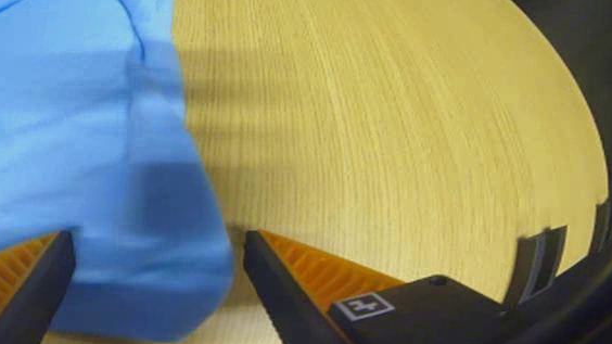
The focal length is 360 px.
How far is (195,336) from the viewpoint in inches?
5.65

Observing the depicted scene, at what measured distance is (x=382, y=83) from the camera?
0.261 m

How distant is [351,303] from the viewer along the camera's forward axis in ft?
0.311

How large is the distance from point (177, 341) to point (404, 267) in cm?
12.2

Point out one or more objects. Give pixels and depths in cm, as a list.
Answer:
- shirt (34, 116): 16.5 cm

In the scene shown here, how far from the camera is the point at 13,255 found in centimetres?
9.2

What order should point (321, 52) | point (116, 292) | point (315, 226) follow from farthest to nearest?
point (321, 52) > point (315, 226) > point (116, 292)

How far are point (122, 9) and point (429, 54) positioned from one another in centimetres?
27.8

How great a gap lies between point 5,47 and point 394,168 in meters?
0.302

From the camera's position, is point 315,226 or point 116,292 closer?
point 116,292

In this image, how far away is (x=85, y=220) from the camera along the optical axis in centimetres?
14.6

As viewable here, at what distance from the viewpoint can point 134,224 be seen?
0.153m

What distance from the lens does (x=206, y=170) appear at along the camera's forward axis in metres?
0.184

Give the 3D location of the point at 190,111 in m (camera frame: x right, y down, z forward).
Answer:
(-0.068, -0.042, 0.202)

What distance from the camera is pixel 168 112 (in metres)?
0.188

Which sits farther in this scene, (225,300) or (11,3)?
(11,3)

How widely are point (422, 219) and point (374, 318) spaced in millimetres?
130

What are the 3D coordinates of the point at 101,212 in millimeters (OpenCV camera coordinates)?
(-96, 24, 151)
